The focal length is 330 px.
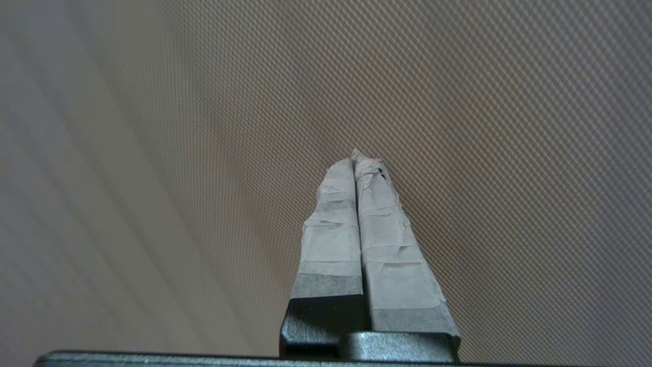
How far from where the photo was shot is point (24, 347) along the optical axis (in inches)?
17.01
